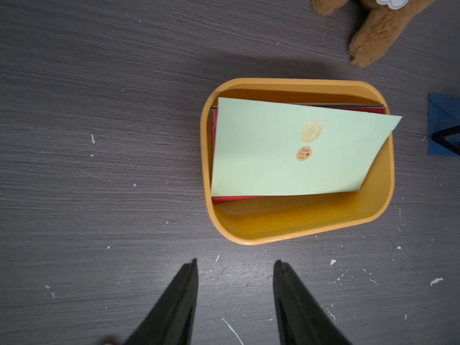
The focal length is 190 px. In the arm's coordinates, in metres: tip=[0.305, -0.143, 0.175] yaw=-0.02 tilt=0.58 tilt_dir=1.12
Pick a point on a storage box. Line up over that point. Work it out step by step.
Storage box: at (264, 219)
Going straight down, the gripper lands at: (198, 214)
Offset right in the picture ≈ 0.079 m
Offset up in the picture ≈ -0.004 m
Picture right, in the arm's axes = (cos(yaw), sin(yaw)) = (cos(-0.02), sin(-0.02)) = (1.000, -0.020)
Picture up, in the arm's axes = (-sin(yaw), cos(yaw)) = (0.020, 1.000)
Move = offset right · picture right + offset up · picture up = 0.079 · (1.000, -0.020) + (-0.004) · (0.020, 1.000) = (0.079, -0.006) m
Target = tip + move = (0.305, -0.143) + (0.079, -0.006) = (0.384, -0.149) m
Distance to move = √(0.079² + (-0.006)²) = 0.079 m
Lined up to begin with (within 0.02 m)? 0.079 ≥ 0.02, so no
